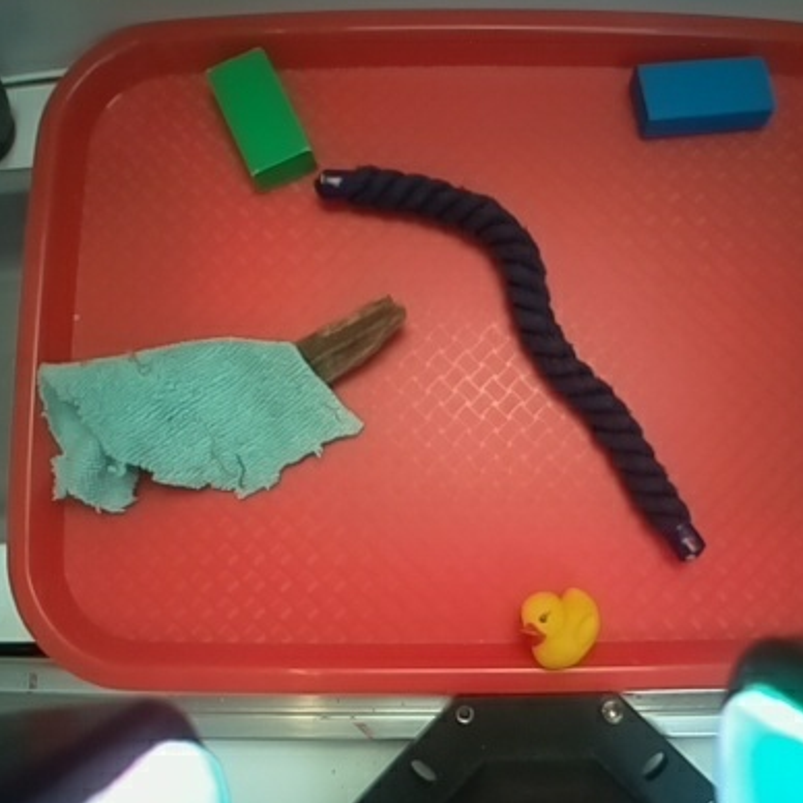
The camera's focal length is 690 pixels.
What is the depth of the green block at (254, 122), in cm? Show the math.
Actual size ≈ 3.2 cm
Edge pixels: (231, 133), (293, 105)
Size in the image = √((293 − 231)² + (133 − 105)²) = 68 px
Depth = focal length × actual size / size in the image = 690 × 3.2 / 68 = 32.5 cm
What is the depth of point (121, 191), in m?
0.314
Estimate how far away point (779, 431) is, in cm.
31.0
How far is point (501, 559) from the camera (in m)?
0.302
